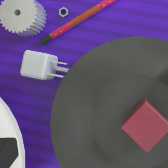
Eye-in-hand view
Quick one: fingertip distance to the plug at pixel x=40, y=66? 13.2 cm
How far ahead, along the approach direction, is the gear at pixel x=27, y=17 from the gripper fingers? 12.7 cm
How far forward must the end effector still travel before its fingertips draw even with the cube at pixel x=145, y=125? 8.1 cm
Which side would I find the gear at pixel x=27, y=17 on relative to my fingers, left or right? left
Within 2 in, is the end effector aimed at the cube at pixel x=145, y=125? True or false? true
